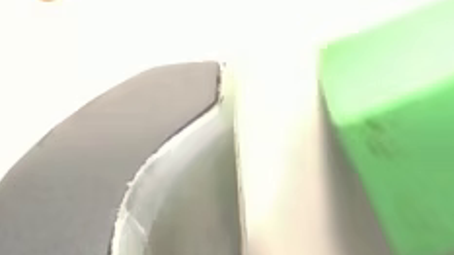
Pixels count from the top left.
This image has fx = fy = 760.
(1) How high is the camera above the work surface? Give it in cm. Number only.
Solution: 16.9
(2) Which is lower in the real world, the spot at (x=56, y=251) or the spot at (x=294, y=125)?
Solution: spot at (x=294, y=125)
